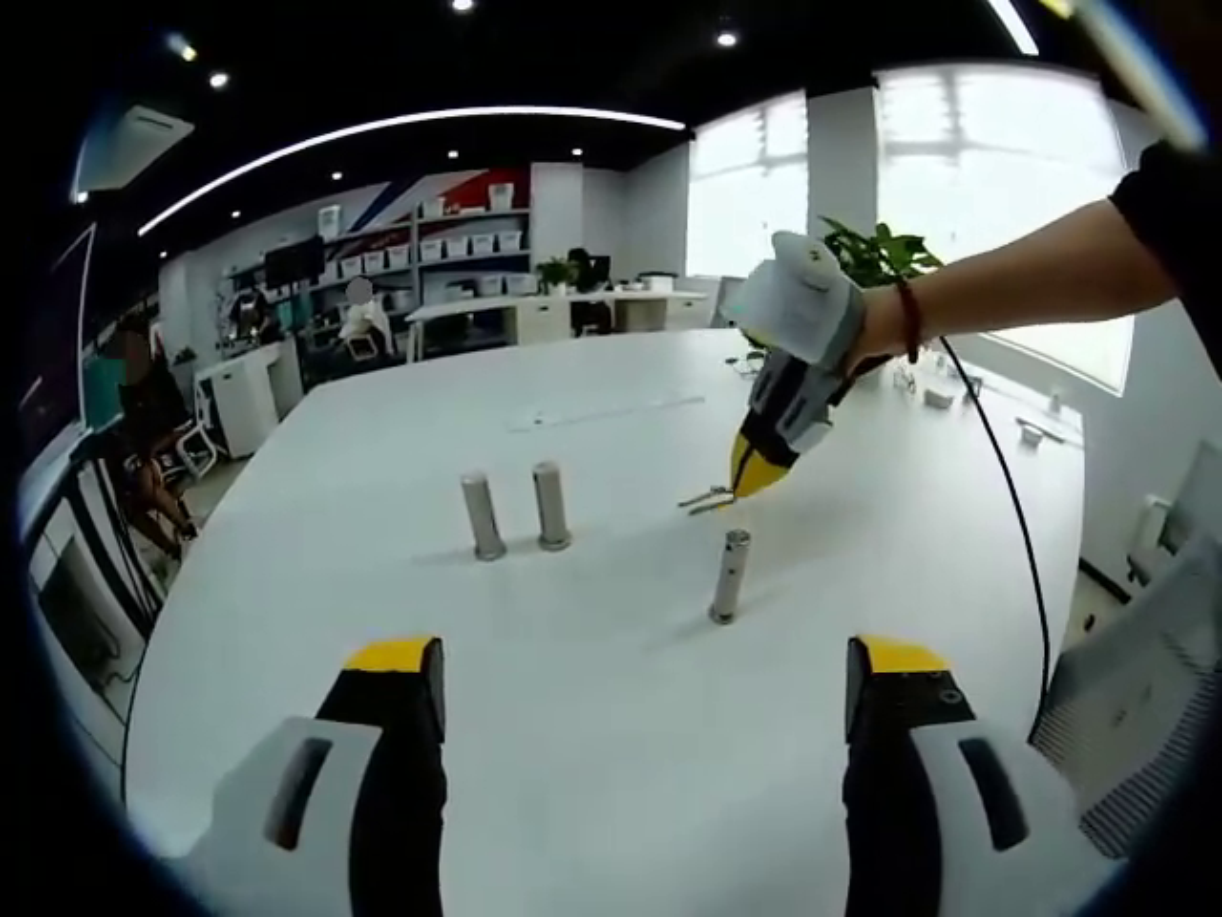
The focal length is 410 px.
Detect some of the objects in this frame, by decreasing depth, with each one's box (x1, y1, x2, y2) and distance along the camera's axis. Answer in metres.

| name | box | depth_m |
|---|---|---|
| white storage bin | [506, 273, 538, 296] | 4.583 |
| white storage bin | [477, 275, 502, 296] | 4.441 |
| white storage bin | [470, 233, 496, 256] | 4.175 |
| white storage bin | [489, 183, 514, 212] | 4.043 |
| white storage bin | [445, 235, 468, 260] | 4.040 |
| white storage bin | [420, 241, 443, 262] | 3.900 |
| white storage bin | [386, 245, 409, 269] | 3.743 |
| green potted plant | [537, 258, 577, 296] | 3.098 |
| white desk | [407, 290, 706, 361] | 2.690 |
| metal cylinder | [533, 462, 571, 552] | 0.292 |
| metal cylinder | [462, 472, 506, 562] | 0.278 |
| metal cylinder | [708, 529, 750, 625] | 0.230 |
| white desk | [126, 331, 1083, 917] | 0.186 |

